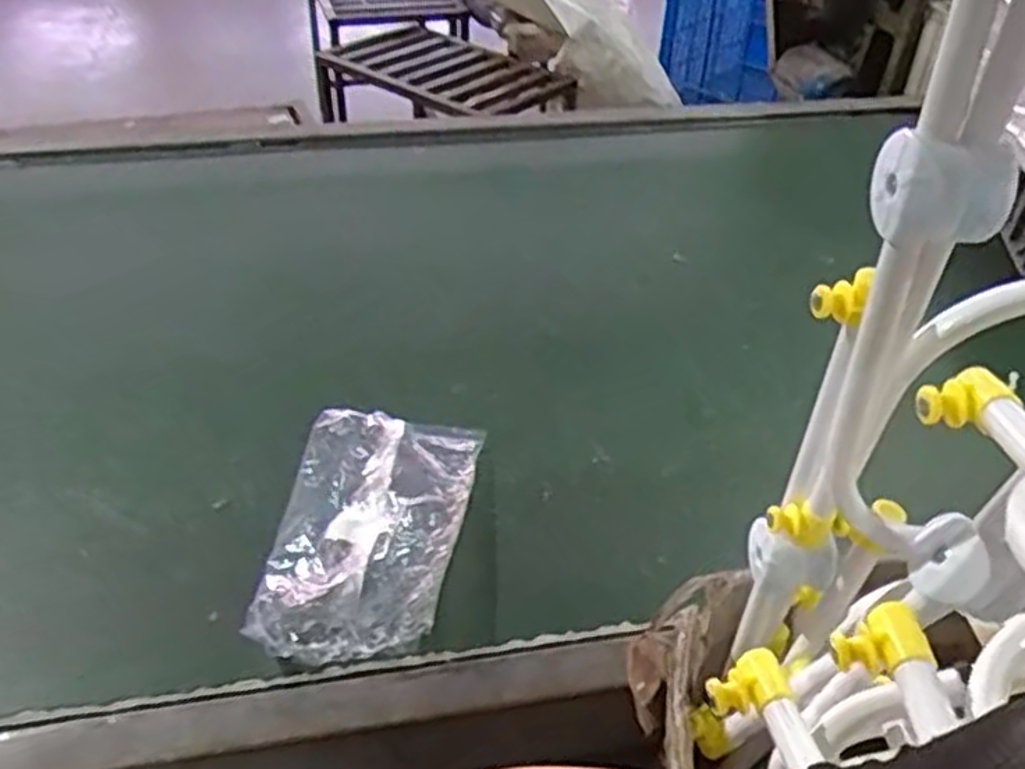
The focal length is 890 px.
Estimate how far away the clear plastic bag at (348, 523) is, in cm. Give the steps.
Opposite edges: (383, 412), (309, 668)
Real size ~ 23.9 cm
Apparent size = sqrt((383 - 309)**2 + (668 - 412)**2) = 266 px
Distance from the camera = focal length * real size / apparent size = 890 * 23.9 / 266 = 80.0 cm
